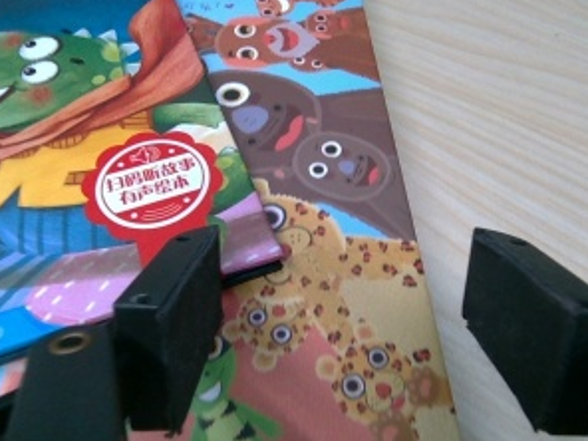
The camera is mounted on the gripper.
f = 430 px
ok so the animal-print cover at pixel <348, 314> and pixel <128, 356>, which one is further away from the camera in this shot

The animal-print cover at pixel <348, 314>.

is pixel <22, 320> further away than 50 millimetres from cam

Yes.

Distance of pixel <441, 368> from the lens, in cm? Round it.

11 centimetres.

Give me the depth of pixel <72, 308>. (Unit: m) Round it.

0.09 metres.

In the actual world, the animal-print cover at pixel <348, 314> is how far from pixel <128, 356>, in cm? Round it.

6 centimetres.

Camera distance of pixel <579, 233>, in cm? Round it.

15 centimetres.

